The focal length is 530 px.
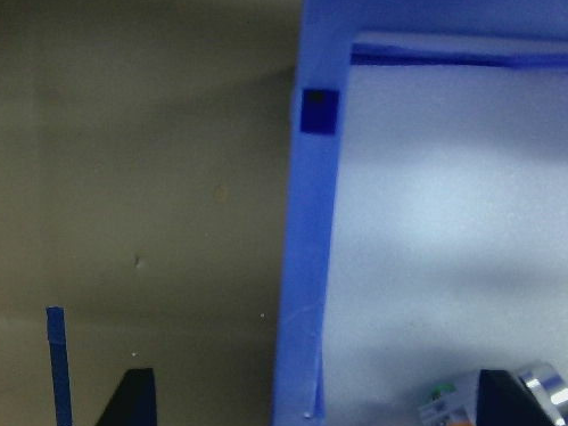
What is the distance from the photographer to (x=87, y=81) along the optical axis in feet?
0.823

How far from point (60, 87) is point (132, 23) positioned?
0.047m

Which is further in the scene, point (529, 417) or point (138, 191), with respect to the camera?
point (138, 191)

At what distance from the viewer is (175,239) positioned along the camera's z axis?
267mm

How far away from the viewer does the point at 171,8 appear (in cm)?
24.3

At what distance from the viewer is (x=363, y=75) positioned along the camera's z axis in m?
0.233

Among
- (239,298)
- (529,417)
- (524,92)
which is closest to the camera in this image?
(529,417)

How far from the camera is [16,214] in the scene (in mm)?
268

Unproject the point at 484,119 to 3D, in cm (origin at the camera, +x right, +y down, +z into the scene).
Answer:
(8.9, -4.2, 23.7)

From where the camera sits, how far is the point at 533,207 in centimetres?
24.4

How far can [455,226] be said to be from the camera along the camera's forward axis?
24.7cm

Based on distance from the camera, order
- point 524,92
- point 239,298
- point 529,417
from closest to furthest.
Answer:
point 529,417 < point 524,92 < point 239,298

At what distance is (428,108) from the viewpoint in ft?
0.774

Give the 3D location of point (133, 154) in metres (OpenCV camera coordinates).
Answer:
(-0.075, -0.029, 0.259)

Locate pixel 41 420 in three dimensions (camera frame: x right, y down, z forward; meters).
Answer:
(-0.138, 0.119, 0.295)

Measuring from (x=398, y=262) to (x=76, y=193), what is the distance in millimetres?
164

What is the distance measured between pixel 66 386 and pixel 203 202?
0.133 metres

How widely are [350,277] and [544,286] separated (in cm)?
9.0

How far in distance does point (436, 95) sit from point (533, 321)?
0.117 m

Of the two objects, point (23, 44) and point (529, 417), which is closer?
point (529, 417)

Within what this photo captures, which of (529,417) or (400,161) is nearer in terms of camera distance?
(529,417)

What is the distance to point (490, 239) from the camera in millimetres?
248

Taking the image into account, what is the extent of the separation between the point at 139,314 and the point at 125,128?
9.8cm
